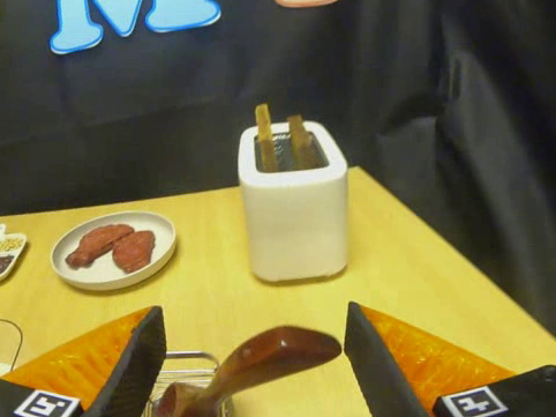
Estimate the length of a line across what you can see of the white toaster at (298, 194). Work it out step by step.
Actual size ≈ 10.7 cm
Edges: (242, 194), (347, 194)
Size in pixels = 347 - 242 = 105 px
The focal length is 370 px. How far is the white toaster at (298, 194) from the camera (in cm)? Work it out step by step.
Distance = focal length × actual size / size in pixels = 370 × 10.7 / 105 = 37.7 cm
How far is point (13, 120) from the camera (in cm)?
66.8
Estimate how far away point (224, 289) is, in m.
0.423
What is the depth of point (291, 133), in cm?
44.2
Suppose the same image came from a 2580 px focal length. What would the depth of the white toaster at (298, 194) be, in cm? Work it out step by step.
Distance = focal length × actual size / size in pixels = 2580 × 10.7 / 105 = 262.9 cm
